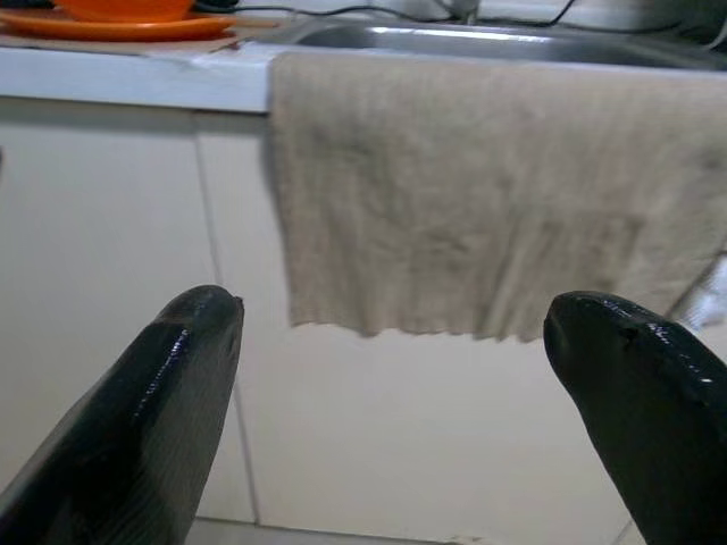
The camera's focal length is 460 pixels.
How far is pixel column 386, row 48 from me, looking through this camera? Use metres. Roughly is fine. Depth: 0.77 metres.
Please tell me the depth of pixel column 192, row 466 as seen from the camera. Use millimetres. The depth is 74 millimetres.
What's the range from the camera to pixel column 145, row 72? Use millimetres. Pixel column 145, row 72 sits about 354 millimetres away.
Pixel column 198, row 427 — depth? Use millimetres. Somewhere near 75 millimetres.
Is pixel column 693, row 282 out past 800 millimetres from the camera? nope
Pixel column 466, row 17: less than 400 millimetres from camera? nope
